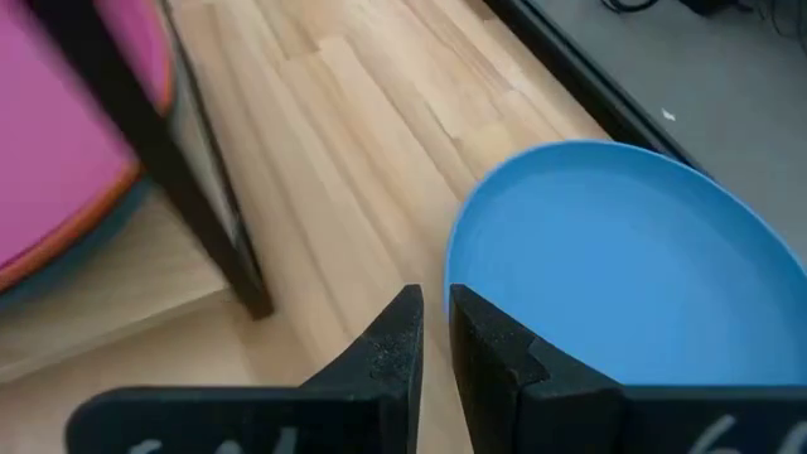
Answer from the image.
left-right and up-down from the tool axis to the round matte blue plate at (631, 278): right 12.5 centimetres, then down 5.6 centimetres
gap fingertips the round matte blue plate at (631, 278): 18.2 centimetres
